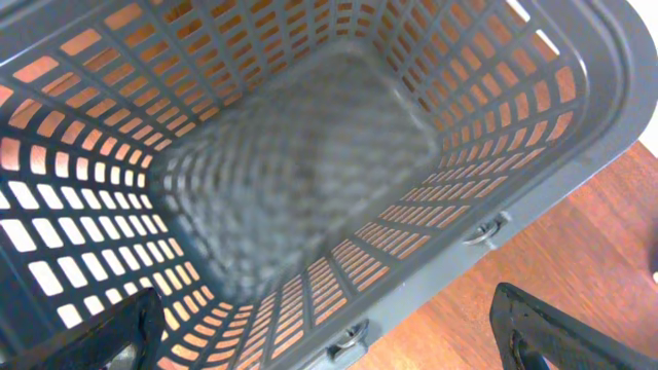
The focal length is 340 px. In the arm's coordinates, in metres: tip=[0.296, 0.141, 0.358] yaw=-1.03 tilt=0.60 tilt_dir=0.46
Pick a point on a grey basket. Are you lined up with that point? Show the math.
Grey basket: pixel (392, 123)
Where the gripper would land if it went straight down: (315, 248)
Error right in the image ≈ 0.103 m
Error up in the image ≈ 0.172 m
Image right, in the arm's axes = (cos(yaw), sin(yaw)) = (cos(-1.03), sin(-1.03)) = (0.515, -0.857)
Image up, in the arm's axes = (-sin(yaw), cos(yaw)) = (0.857, 0.515)
Move = error right · image right + error up · image up = 0.103 · (0.515, -0.857) + 0.172 · (0.857, 0.515) = (0.200, 0.000) m
Goal = tip + move = (0.296, 0.141) + (0.200, 0.000) = (0.496, 0.141) m
Length of the move = √(0.200² + 0.000²) = 0.200 m
Lined up (within 0.02 m)? 0.200 ≥ 0.02, so no
